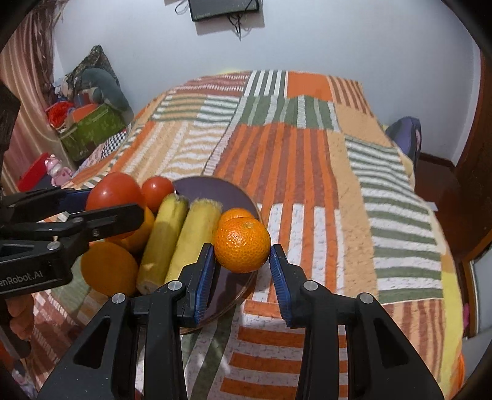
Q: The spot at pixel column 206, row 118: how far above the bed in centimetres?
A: 2
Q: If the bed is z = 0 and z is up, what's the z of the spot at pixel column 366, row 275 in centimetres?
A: 0
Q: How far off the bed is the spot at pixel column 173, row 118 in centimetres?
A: 3
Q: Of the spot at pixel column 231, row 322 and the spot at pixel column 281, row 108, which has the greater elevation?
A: spot at pixel column 281, row 108
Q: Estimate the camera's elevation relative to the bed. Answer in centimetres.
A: 16
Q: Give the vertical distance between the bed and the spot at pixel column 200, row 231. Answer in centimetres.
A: 3
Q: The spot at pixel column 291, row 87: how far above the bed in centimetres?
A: 4
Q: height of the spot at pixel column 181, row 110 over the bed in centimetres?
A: 4
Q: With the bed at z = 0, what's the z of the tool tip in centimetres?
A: 4
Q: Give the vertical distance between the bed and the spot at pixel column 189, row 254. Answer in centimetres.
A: 3
